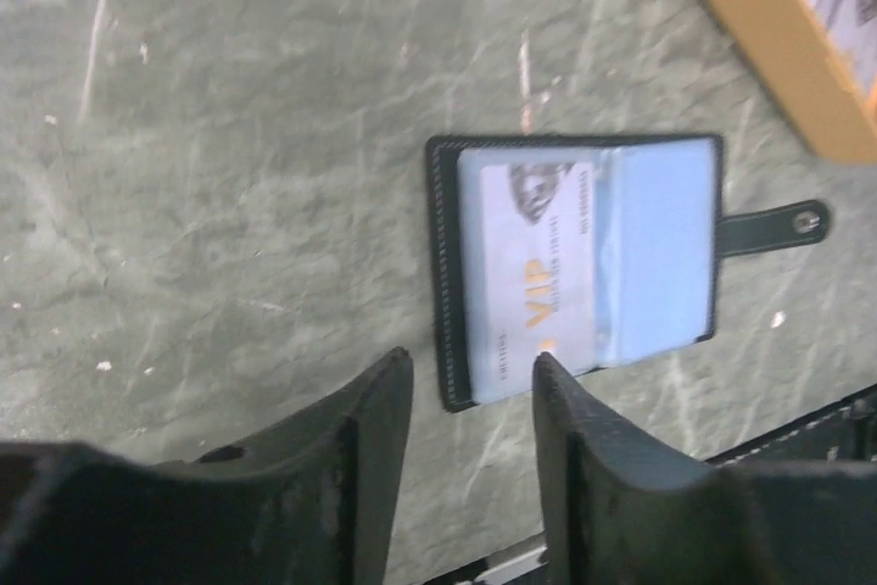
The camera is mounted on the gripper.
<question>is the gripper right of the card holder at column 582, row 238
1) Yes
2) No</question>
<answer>2</answer>
